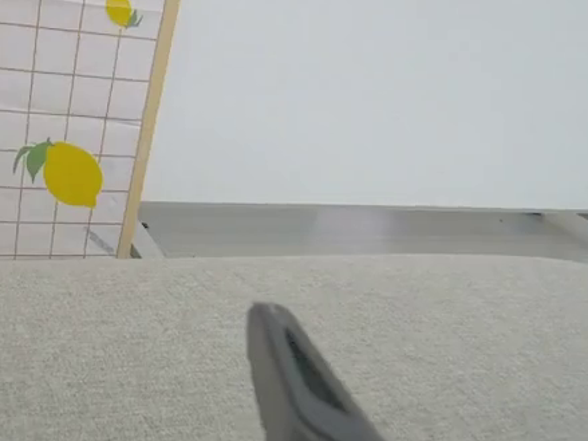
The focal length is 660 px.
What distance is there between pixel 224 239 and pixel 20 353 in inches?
38.71

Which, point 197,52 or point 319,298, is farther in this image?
point 197,52

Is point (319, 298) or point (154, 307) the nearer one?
point (154, 307)

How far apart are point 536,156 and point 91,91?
1.017m

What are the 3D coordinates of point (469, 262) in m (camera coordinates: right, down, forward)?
(0.124, 0.032, 0.539)

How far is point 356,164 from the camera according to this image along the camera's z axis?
1294 mm

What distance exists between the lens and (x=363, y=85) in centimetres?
120.9

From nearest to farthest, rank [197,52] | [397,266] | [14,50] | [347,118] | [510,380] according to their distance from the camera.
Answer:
[510,380]
[397,266]
[14,50]
[197,52]
[347,118]

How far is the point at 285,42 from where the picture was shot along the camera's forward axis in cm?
109.2

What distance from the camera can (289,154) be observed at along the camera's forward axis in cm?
120.6

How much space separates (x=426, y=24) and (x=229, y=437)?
1070mm

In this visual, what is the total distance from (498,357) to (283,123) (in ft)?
2.720

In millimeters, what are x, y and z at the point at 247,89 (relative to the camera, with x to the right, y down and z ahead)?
(-78, -212, 1097)

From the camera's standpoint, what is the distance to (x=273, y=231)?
128.7cm

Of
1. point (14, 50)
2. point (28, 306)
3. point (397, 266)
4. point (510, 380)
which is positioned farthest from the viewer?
point (14, 50)

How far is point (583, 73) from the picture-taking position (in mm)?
1459

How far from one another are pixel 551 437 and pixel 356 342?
9.1 cm

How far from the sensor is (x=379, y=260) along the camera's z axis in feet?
1.594

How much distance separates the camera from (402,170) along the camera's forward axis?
1.356 meters

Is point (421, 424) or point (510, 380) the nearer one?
point (421, 424)

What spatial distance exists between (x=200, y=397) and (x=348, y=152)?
3.384 ft

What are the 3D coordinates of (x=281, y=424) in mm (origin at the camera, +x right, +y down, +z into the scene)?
(-1, 27, 90)

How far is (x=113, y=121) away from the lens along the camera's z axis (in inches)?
32.46
